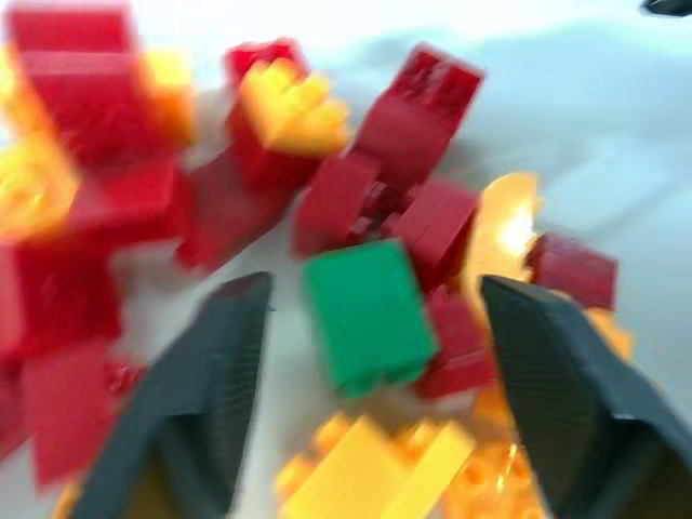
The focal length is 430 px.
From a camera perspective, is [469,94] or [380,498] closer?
[380,498]

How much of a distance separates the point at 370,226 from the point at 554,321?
0.09 meters

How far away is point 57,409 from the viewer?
11.1cm

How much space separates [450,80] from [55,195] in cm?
14.5

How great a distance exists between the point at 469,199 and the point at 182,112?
115 mm

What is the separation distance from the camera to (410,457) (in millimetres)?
118

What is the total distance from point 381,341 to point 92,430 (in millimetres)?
80

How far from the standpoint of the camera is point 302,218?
14.7 centimetres

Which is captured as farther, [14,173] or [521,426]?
[14,173]

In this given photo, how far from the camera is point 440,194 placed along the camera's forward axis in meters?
0.15

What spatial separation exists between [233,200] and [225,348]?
105 millimetres

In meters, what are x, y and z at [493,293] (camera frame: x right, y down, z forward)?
(0.034, 0.007, 0.098)

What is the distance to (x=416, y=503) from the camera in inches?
4.27

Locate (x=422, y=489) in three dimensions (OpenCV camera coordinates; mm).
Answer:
(20, 60, 110)

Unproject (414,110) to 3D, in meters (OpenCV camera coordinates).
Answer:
(0.026, -0.058, 0.163)

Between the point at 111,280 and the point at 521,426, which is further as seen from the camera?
the point at 111,280

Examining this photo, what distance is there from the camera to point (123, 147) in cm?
14.2

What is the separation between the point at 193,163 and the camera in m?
0.18

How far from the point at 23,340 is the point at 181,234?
54 mm

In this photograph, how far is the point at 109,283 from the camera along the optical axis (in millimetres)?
141

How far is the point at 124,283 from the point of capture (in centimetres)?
15.6

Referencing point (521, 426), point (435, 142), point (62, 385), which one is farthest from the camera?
point (435, 142)

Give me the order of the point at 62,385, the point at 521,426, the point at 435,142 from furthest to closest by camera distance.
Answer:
1. the point at 435,142
2. the point at 62,385
3. the point at 521,426
